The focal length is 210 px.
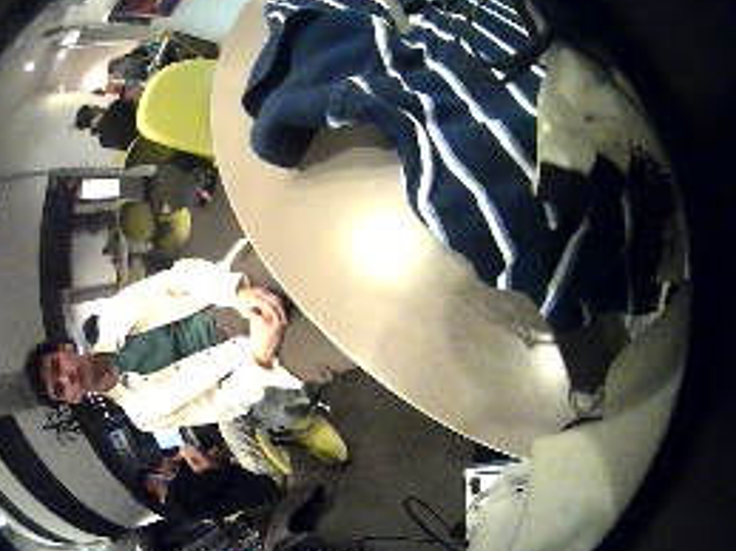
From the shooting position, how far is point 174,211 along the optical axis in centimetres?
208.3

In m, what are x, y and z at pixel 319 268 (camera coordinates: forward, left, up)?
(0.161, 0.037, 0.006)

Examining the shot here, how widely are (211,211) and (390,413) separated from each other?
2162 mm

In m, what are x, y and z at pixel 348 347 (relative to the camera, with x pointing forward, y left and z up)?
(0.156, 0.014, -0.055)

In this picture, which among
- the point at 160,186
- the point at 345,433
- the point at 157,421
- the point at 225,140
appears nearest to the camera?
the point at 225,140

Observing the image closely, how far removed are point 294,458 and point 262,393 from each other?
1.207 metres

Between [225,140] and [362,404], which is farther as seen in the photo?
[362,404]

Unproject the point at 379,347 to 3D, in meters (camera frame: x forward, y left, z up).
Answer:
(0.145, -0.009, -0.050)

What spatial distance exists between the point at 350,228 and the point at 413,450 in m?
1.333

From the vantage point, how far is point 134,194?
249.7cm

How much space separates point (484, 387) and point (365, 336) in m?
0.085

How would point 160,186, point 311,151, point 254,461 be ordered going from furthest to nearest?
point 160,186 → point 254,461 → point 311,151

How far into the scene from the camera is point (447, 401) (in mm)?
126

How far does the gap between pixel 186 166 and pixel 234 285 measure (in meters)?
2.222

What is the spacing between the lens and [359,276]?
148 mm

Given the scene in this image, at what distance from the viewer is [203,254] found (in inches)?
68.96

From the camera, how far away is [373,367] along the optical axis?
0.485 ft

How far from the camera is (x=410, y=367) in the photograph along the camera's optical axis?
0.448ft

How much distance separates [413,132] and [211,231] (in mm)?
2147

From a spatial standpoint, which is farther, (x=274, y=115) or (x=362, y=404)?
(x=362, y=404)

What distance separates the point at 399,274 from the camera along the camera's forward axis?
13.5cm

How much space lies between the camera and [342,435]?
117.7 centimetres

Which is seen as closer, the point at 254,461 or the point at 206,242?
the point at 254,461
